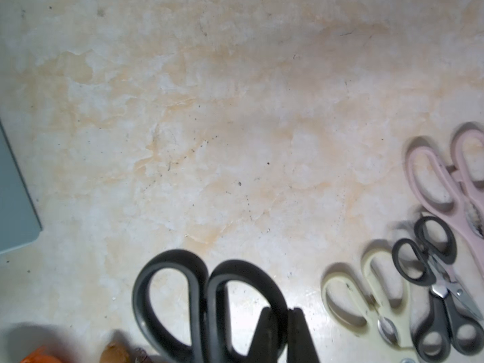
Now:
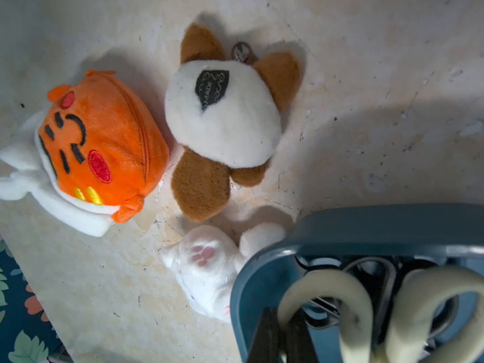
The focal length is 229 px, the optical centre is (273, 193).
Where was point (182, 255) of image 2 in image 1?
out of view
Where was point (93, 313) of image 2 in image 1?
out of view
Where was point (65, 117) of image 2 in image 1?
out of view
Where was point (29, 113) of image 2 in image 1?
out of view
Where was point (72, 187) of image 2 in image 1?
out of view
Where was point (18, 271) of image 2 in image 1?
out of view
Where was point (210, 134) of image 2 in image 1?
out of view
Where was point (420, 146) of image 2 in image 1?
out of view
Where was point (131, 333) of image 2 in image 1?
out of view
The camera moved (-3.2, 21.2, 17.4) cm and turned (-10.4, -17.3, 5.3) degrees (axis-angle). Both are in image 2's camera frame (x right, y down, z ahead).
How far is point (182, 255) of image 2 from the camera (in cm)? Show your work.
Same point in image 1: out of view, so can't triangulate
Depth ≈ 15.4 cm
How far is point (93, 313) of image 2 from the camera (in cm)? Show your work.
Same point in image 1: out of view, so can't triangulate
Depth ≈ 31.2 cm
